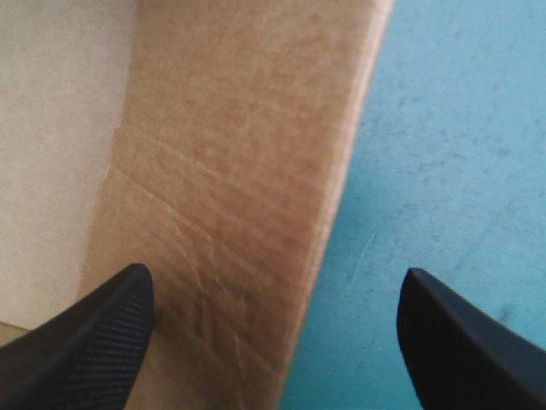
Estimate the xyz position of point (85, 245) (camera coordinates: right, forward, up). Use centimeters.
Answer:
(-8.9, 20.3, -2.9)

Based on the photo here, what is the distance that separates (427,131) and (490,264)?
6.9cm

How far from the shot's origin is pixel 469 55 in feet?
0.608

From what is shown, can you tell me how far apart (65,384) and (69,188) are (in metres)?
0.144

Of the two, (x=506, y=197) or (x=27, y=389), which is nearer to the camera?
(x=27, y=389)

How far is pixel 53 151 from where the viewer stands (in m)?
0.199

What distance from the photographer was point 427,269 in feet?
0.649

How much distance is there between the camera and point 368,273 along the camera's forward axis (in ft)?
0.655

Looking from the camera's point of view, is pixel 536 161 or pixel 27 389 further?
pixel 536 161

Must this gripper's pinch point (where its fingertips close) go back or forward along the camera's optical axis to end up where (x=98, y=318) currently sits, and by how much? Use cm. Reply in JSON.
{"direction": "back", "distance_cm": 3.4}

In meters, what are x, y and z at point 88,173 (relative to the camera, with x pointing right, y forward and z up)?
(-0.086, 0.199, 0.005)

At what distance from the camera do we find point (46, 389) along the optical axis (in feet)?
0.221

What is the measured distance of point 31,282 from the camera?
0.207 m

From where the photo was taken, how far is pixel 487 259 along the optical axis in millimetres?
196

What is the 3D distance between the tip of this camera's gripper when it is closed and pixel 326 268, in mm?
82

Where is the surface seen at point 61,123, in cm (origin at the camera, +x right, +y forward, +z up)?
(-9.7, 19.7, 2.9)

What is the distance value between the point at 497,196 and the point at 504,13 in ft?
0.261

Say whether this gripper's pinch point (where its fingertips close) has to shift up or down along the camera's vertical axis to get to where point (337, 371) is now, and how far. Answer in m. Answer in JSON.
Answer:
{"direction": "down", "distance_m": 0.059}

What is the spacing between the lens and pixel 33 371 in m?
0.068

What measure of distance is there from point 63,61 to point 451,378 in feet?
0.635

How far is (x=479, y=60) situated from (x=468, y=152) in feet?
0.132

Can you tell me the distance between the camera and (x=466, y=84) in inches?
7.35

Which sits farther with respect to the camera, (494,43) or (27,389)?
(494,43)

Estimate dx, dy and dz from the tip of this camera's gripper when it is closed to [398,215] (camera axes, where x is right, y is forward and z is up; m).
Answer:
(0.057, 0.073, 0.018)

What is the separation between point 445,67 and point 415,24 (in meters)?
0.023
